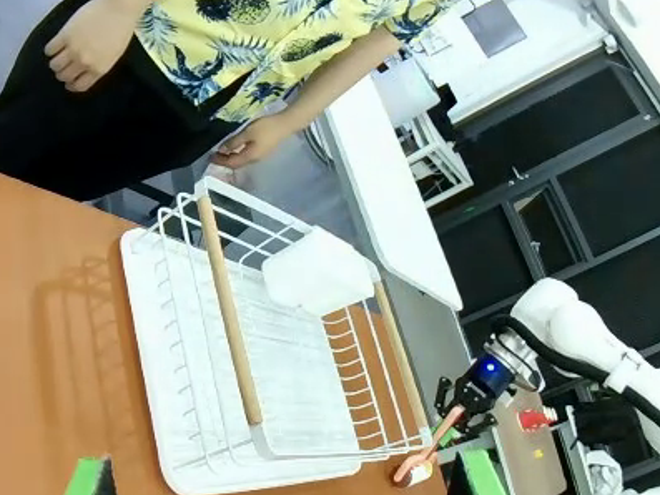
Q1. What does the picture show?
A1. A white wire dish rack with wooden handles sits on an orange-brown table, with a person in a yellow pineapple-print shirt standing behind it and a white robot arm at the right.

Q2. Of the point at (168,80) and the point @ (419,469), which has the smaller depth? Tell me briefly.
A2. The point at (168,80) sits closer.

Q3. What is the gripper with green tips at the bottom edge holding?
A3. Nothing that can be seen.

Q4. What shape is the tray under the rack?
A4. It is a rectangle with rounded corners.

